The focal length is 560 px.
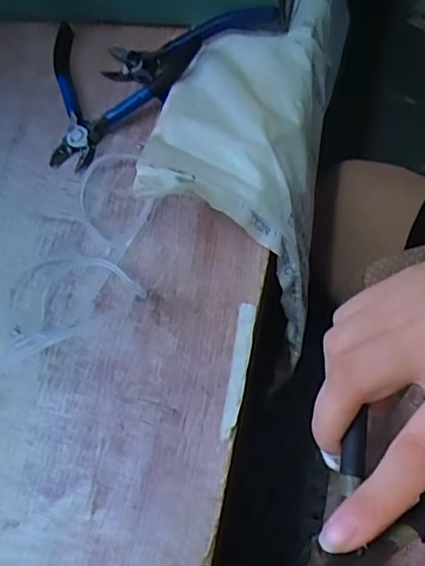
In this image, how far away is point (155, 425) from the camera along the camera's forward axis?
12.12 inches

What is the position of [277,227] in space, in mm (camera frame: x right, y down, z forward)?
(40, -33, 338)

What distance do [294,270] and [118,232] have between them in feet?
0.38

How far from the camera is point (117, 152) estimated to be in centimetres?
37.5

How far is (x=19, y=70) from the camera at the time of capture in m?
0.43

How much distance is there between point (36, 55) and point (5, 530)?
1.066ft

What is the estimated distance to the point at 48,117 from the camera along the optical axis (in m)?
0.40

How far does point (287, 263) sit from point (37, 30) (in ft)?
0.86

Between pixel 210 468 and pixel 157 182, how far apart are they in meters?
0.16

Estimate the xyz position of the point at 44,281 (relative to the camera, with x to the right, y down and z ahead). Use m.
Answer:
(-0.104, 0.000, 0.355)

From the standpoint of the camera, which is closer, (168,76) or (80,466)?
(80,466)

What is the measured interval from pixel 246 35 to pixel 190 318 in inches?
8.10

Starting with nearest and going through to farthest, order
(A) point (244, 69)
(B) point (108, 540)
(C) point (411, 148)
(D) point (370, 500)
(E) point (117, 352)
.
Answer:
(D) point (370, 500) < (B) point (108, 540) < (E) point (117, 352) < (A) point (244, 69) < (C) point (411, 148)

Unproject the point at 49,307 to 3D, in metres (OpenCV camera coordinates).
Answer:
(-0.099, 0.016, 0.347)

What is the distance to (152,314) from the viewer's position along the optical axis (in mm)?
334

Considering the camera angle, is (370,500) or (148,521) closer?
(370,500)

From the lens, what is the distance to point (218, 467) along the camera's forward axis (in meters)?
0.29

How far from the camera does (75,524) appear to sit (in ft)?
0.96

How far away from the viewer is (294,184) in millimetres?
356

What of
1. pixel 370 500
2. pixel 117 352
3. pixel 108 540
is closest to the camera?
pixel 370 500

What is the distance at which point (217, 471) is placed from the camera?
291 mm

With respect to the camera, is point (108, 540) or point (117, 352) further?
point (117, 352)

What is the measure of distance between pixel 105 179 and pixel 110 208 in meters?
0.02
